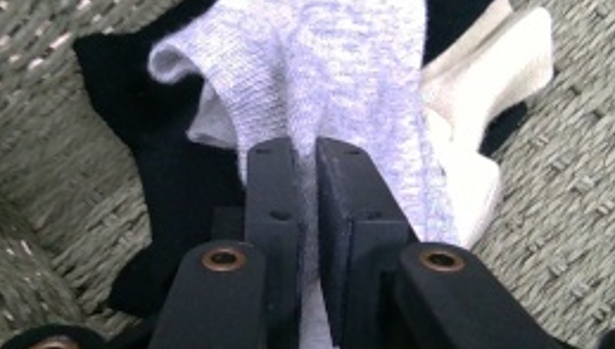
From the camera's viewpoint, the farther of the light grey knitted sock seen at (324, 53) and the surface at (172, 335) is the light grey knitted sock seen at (324, 53).
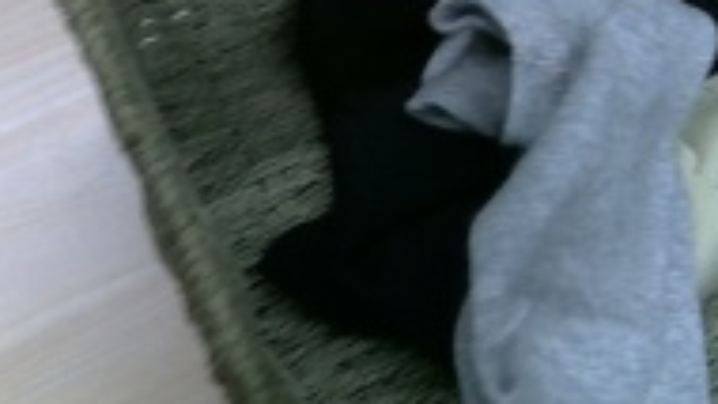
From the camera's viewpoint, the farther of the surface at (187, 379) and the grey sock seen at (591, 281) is the surface at (187, 379).
